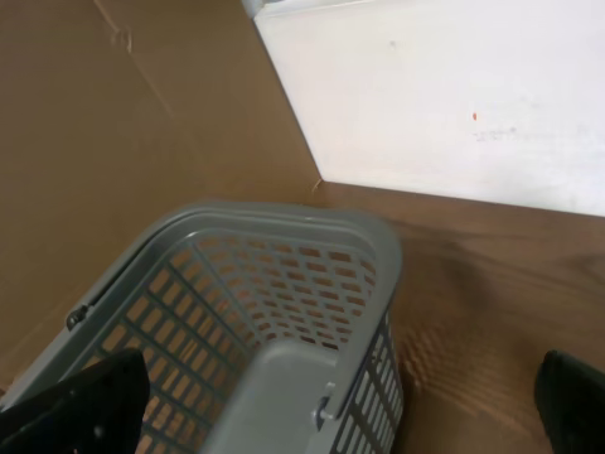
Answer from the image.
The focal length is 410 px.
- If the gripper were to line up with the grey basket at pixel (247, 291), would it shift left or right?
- Left
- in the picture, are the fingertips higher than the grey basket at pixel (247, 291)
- No
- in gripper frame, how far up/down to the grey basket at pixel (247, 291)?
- 0.232 metres down
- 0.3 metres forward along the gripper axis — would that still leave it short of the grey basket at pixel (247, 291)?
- Yes
